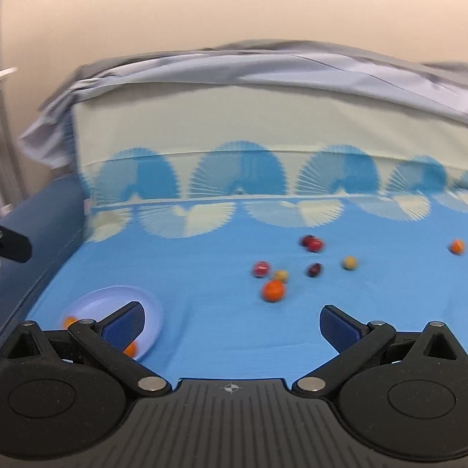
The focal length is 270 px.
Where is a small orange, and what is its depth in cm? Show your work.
Location: (273, 290)
Edges: (261, 291), (285, 291)
Span in pixels = 285 - 261 = 24 px
True span ≈ 3.9 cm
Distance = focal length * true span / span in pixels = 270 * 3.9 / 24 = 43.9 cm
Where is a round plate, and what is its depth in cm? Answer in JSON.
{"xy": [103, 302], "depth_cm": 46.2}
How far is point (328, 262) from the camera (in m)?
0.521
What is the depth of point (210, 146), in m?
0.720
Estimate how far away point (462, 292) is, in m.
0.377
